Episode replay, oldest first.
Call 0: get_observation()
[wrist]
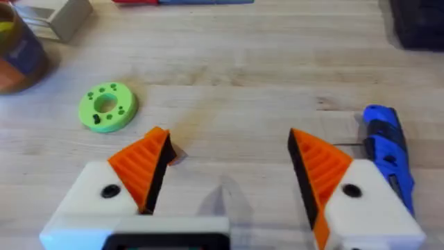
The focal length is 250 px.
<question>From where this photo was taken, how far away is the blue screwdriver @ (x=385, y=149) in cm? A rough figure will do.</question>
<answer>approximately 34 cm</answer>
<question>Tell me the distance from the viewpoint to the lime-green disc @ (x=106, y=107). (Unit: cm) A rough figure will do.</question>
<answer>approximately 42 cm</answer>
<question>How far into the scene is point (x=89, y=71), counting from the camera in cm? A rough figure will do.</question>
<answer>approximately 47 cm</answer>
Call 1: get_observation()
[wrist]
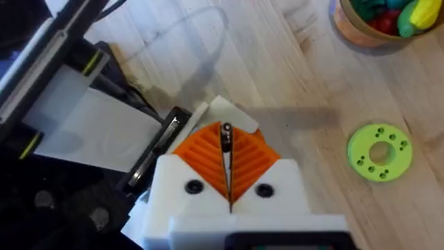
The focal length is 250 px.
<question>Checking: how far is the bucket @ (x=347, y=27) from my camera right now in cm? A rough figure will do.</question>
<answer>approximately 35 cm</answer>
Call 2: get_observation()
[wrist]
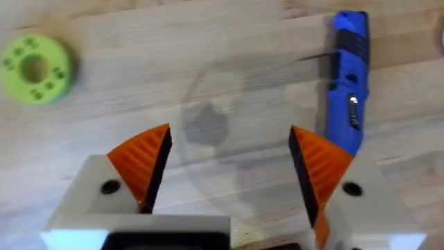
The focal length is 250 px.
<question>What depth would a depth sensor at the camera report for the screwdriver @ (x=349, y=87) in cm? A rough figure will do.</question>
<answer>approximately 34 cm</answer>
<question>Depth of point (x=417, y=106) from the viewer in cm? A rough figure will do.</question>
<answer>approximately 38 cm</answer>
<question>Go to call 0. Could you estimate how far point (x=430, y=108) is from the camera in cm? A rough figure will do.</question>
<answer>approximately 40 cm</answer>
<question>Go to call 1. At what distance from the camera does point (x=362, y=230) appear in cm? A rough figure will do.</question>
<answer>approximately 41 cm</answer>
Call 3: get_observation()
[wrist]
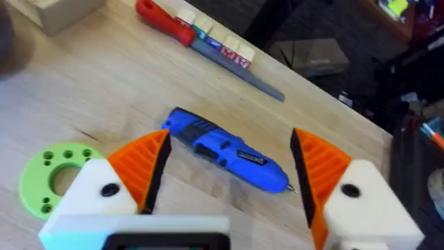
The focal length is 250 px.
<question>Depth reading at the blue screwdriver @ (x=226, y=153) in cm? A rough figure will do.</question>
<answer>approximately 36 cm</answer>
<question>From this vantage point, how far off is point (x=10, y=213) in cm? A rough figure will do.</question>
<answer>approximately 27 cm</answer>
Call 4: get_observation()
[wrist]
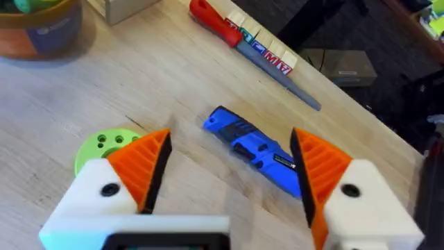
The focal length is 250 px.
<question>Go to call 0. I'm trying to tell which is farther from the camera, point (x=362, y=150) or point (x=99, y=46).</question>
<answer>point (x=99, y=46)</answer>
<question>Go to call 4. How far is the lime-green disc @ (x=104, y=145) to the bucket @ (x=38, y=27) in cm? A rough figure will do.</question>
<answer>approximately 14 cm</answer>
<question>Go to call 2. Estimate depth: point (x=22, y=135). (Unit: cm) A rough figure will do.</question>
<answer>approximately 36 cm</answer>
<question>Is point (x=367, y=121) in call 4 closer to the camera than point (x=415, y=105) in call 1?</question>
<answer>no</answer>
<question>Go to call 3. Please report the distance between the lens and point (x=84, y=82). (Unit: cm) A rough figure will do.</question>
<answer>approximately 35 cm</answer>
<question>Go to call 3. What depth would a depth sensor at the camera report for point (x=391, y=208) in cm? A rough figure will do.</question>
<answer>approximately 13 cm</answer>
